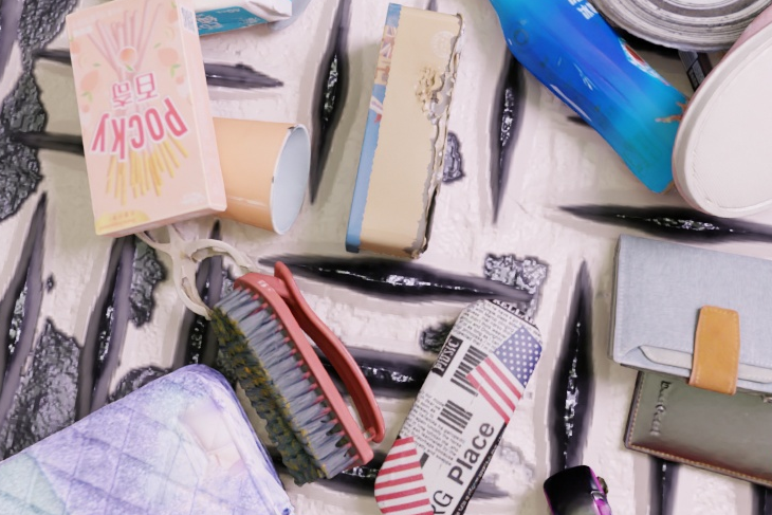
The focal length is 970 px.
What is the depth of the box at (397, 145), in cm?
66.9
